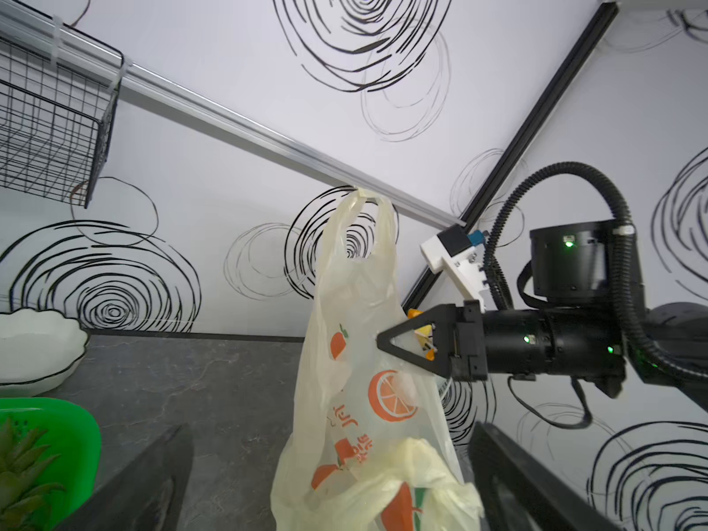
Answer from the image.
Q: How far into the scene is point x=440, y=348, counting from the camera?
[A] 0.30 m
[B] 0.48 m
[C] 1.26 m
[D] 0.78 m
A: A
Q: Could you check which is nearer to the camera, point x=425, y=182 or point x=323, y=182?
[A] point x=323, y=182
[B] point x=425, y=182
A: A
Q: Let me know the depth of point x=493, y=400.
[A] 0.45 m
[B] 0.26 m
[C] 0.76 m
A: C
